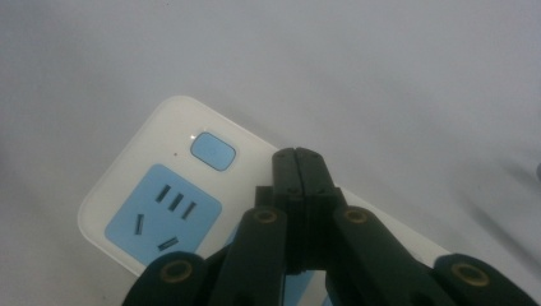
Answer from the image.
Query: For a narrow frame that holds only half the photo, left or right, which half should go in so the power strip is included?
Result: Left
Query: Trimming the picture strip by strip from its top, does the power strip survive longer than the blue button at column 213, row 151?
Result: Yes
